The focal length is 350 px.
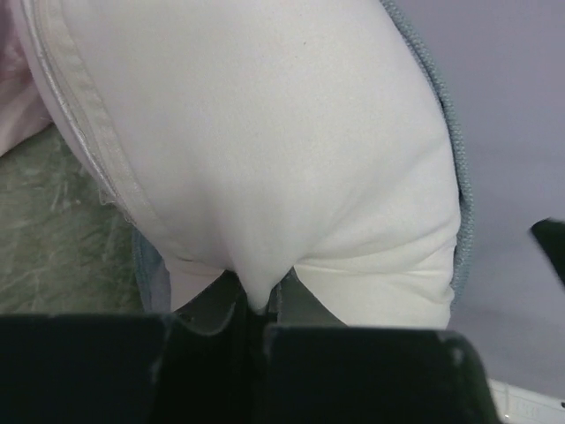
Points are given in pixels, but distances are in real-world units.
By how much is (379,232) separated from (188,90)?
91 mm

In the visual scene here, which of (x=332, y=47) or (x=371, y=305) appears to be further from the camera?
(x=371, y=305)

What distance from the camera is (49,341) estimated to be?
33 mm

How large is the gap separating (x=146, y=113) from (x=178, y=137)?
0.043 feet

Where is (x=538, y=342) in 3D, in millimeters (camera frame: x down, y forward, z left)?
(241, 643, -484)

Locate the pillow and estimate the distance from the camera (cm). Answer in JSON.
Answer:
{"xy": [265, 159], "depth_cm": 11.3}

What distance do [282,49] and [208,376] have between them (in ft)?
0.34

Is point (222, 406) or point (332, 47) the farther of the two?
point (332, 47)

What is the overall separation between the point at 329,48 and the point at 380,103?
1.13 inches

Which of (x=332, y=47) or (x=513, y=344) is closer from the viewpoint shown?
(x=332, y=47)

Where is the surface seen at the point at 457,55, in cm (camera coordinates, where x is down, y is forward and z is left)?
(-31.1, 66.8, -34.5)

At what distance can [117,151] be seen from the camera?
11.4 cm

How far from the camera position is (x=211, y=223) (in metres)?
0.12

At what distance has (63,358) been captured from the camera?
32mm

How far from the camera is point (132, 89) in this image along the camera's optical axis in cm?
11.0

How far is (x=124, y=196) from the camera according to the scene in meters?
0.12

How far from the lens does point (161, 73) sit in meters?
0.11

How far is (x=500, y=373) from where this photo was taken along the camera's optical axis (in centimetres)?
69.4
